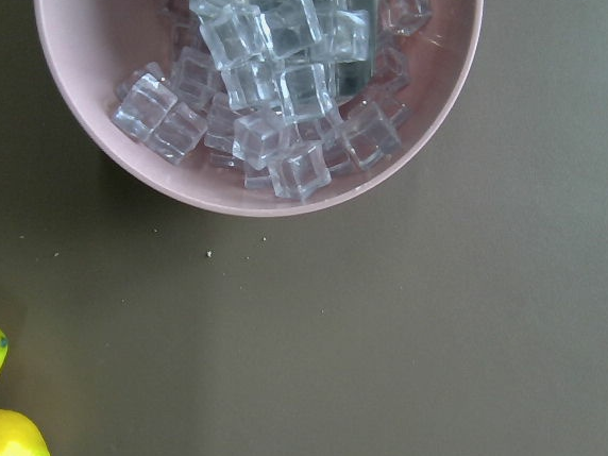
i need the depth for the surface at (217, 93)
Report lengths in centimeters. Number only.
26.0

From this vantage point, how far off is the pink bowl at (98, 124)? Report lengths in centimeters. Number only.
22.9

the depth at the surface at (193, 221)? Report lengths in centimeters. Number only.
32.2

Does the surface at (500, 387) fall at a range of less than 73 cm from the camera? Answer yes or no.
Yes

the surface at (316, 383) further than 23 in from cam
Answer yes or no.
No

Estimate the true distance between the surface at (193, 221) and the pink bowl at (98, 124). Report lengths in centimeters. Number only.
10.6

